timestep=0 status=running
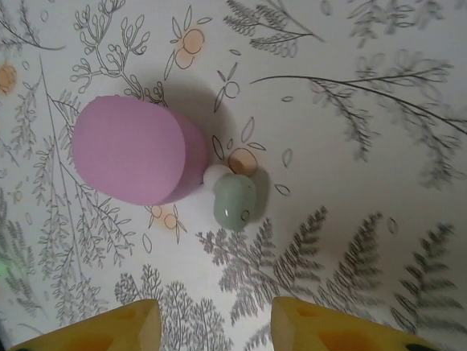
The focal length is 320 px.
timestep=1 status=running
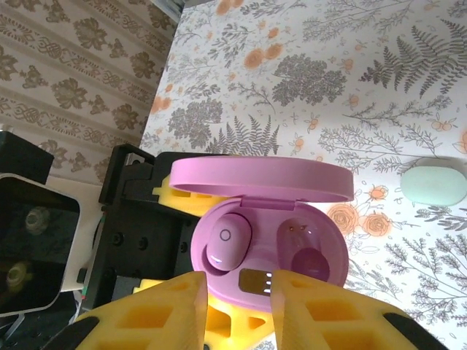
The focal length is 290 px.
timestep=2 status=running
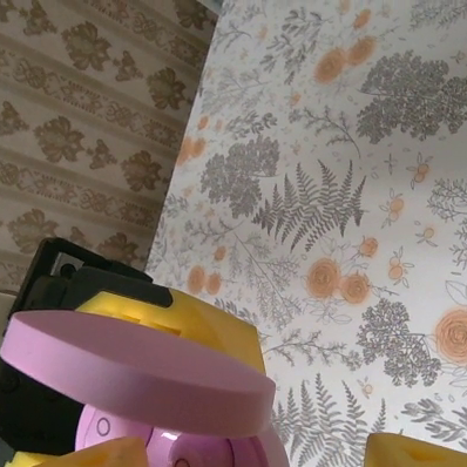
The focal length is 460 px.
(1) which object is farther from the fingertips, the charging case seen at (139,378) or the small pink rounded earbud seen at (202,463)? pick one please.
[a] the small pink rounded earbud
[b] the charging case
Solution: [b] the charging case
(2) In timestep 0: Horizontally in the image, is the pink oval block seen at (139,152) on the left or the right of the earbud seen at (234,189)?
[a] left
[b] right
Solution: [a] left
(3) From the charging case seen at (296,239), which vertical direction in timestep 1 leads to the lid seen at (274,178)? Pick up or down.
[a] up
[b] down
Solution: [a] up
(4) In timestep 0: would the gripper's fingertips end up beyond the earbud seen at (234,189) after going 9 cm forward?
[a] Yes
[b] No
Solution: [a] Yes
